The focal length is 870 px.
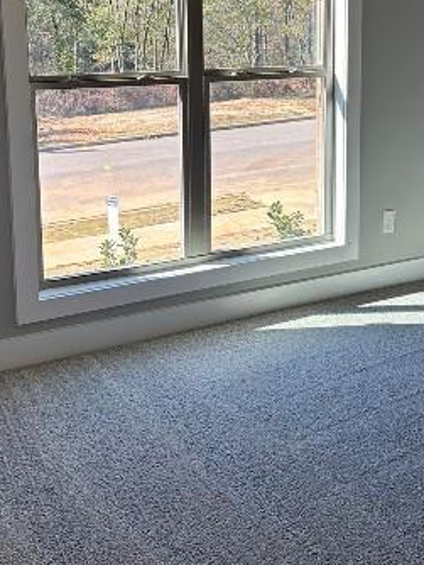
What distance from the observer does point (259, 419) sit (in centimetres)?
324

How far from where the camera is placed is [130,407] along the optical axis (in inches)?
132

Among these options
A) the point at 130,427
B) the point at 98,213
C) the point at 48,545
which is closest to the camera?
the point at 48,545

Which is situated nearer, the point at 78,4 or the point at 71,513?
the point at 71,513

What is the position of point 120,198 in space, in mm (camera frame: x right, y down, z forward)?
(-403, -380, 3882)

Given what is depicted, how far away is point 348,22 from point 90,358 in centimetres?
198

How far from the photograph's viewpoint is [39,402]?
3426 millimetres

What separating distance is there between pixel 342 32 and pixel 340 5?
13 centimetres

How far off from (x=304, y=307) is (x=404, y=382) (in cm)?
92

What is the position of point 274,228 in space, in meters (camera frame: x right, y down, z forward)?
(0.31, -0.27, 4.32)

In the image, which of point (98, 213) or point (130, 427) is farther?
point (98, 213)

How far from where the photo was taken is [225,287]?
4.14 m

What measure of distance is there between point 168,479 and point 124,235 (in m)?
1.37

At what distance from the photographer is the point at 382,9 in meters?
4.16

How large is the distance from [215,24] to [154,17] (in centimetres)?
30

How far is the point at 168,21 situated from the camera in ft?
12.3

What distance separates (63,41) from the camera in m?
3.55

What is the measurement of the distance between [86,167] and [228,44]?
874mm

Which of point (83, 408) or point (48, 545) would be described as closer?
point (48, 545)

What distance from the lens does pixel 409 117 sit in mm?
4420

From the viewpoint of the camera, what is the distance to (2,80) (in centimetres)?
340

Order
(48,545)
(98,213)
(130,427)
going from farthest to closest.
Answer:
(98,213)
(130,427)
(48,545)

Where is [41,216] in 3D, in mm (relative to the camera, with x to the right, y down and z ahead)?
(-711, -283, 3695)
